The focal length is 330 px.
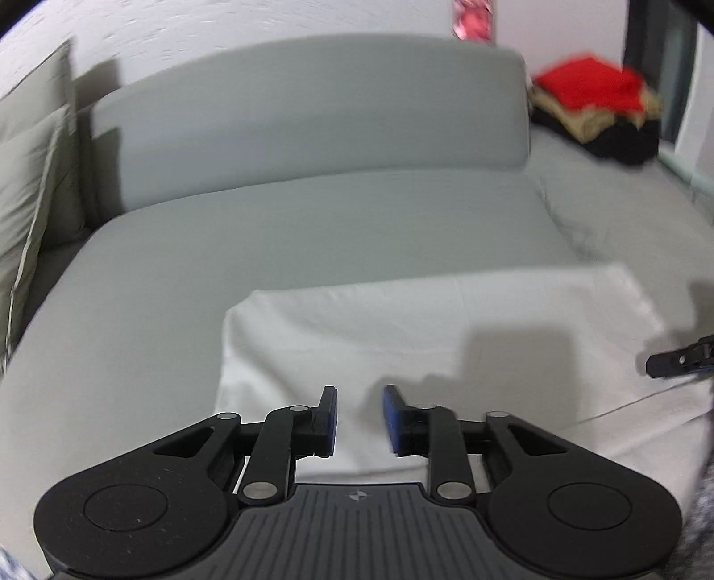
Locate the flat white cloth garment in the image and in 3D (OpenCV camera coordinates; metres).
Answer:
(424, 339), at (0.049, 0.019, 0.251)

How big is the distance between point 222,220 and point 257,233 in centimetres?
7.2

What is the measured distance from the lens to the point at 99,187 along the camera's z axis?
1.627ft

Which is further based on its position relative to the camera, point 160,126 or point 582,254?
point 160,126

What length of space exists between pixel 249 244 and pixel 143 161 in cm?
38.2

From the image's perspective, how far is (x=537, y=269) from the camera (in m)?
0.311

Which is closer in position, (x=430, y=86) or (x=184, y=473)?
(x=184, y=473)

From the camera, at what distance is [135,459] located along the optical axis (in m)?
0.061

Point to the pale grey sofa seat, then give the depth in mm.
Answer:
(312, 223), 382 mm

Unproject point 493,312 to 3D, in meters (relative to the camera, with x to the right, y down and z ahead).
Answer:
(0.113, -0.001, 0.267)

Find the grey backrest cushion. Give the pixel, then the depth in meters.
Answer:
(312,111), 0.480 meters

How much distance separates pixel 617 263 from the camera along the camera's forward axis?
31.4 cm

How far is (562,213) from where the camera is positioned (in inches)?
16.16

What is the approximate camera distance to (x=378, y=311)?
0.903ft

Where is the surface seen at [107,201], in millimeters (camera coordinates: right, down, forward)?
(-522, -233, 511)

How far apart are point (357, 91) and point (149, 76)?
0.412m

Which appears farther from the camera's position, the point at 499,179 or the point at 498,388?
the point at 499,179

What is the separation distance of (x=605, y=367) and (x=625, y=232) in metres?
0.239

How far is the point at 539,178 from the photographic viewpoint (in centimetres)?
46.6

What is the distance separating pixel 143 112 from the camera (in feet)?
1.460
